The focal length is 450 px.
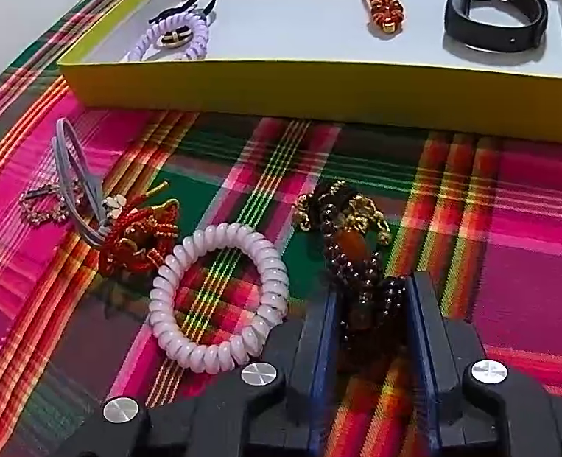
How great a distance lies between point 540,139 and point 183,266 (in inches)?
5.73

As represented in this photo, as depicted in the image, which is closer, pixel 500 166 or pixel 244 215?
pixel 500 166

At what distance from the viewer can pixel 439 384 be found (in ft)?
0.25

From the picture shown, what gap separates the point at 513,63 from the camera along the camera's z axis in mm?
183

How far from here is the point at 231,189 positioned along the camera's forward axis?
187 mm

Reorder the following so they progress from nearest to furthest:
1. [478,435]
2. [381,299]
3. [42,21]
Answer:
[478,435]
[381,299]
[42,21]

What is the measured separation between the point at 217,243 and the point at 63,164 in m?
0.07

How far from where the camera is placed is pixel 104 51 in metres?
0.27

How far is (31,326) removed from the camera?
0.17 metres

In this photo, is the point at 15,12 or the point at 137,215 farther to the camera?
the point at 15,12

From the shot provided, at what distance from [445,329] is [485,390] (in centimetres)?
2.2

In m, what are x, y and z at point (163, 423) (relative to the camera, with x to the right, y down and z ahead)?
(-0.023, 0.037, 0.078)

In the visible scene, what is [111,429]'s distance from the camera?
0.07 metres

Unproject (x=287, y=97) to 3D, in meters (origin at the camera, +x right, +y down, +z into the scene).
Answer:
(0.002, -0.056, 0.189)

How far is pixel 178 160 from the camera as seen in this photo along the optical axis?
20.6 cm

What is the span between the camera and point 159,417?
80 mm

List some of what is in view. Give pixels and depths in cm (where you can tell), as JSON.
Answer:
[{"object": "grey hoop", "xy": [77, 172]}, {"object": "white coil bracelet", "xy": [221, 298]}, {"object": "red cord bracelet", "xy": [140, 242]}, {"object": "black band", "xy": [495, 21]}, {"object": "red knot charm", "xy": [384, 14], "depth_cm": 21.6}, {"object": "dark beaded bracelet", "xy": [350, 246]}]

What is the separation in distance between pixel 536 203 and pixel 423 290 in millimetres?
68
